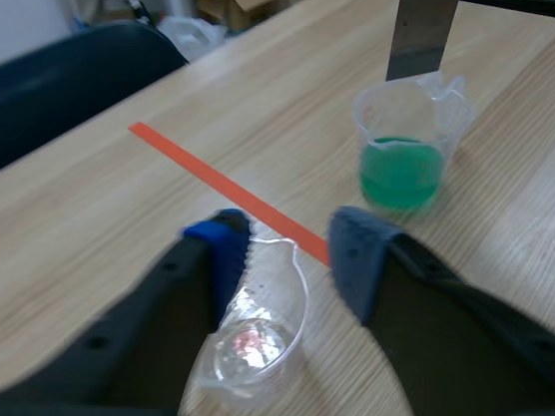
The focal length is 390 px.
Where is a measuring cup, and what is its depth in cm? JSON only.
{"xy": [413, 119], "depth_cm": 37.2}
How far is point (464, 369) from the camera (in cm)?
8.4
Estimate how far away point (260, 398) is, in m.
0.27
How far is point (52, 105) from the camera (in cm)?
54.2
